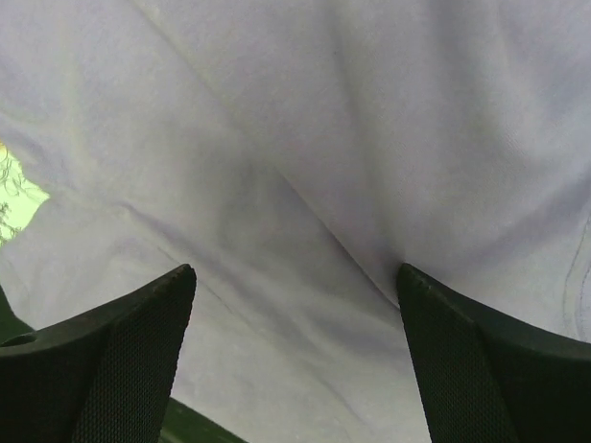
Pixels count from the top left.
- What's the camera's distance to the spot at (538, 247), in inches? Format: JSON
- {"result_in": 5}
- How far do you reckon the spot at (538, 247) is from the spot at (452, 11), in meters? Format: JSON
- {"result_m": 0.08}
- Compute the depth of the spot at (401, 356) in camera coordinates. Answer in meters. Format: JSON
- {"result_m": 0.17}
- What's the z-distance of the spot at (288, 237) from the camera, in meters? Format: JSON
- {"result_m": 0.16}
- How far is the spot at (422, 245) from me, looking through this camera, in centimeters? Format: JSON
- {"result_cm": 14}
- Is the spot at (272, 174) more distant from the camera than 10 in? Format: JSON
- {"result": false}
